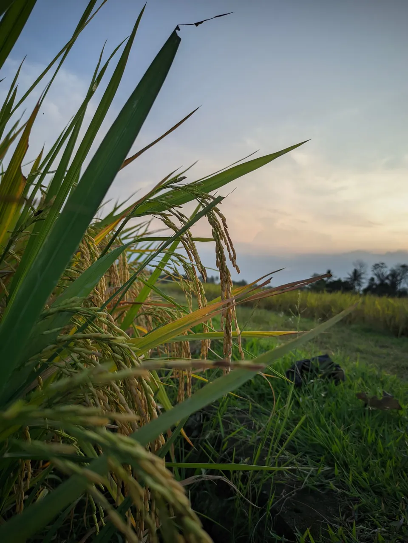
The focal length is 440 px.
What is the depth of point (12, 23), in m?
1.04
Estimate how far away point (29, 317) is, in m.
0.83
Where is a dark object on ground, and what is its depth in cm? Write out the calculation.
Position in the image: (315, 370)
Edge pixels: (286, 372), (342, 369)
Size in the image = sqrt((342 - 286)^2 + (372 - 369)^2) = 56 px
Real size: about 27.0 cm
Depth = focal length * real size / size in the image = 440 * 27.0 / 56 = 212.1 cm
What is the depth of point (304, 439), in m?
1.61
